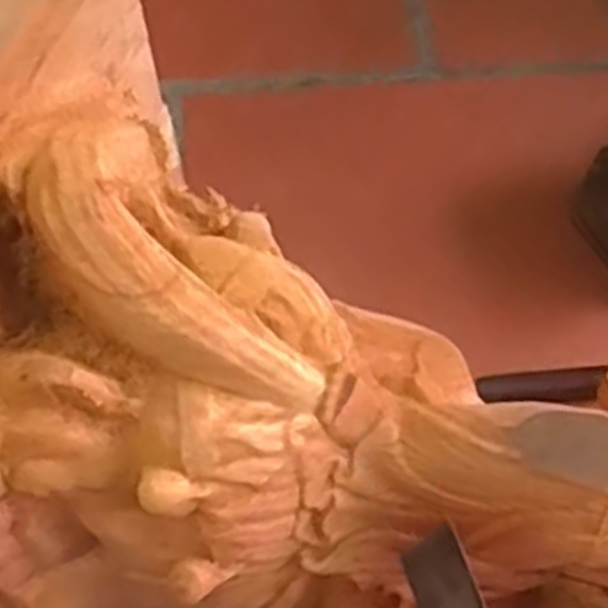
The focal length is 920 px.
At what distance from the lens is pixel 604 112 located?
0.848 m

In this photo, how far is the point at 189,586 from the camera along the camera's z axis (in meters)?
0.356

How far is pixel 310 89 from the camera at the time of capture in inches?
34.99

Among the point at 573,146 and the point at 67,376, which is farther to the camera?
the point at 573,146

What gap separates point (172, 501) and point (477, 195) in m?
0.550

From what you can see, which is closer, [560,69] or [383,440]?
[383,440]

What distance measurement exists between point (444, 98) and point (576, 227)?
0.183m

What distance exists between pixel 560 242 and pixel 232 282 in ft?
1.646

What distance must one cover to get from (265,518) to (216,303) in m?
0.090

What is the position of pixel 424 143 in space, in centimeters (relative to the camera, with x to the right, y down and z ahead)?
(10.9, -14.5, 83.5)

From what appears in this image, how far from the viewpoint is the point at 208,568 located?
35.8cm

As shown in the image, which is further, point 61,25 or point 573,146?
point 573,146

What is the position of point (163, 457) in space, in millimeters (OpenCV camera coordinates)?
(-49, 54, 326)

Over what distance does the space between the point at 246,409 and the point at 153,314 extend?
5.2cm

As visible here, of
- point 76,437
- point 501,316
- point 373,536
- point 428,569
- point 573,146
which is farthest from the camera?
point 573,146

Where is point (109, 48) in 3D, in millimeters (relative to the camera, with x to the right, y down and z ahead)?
(-75, -100, 372)

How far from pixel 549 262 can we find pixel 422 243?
4.28 inches

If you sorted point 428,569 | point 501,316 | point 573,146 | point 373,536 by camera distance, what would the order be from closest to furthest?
point 428,569, point 373,536, point 501,316, point 573,146

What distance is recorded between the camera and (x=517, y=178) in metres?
0.817

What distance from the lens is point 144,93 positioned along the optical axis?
41.5cm

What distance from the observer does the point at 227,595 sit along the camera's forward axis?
40.3 centimetres

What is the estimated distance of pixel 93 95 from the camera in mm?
369

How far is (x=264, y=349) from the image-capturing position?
1.055 ft
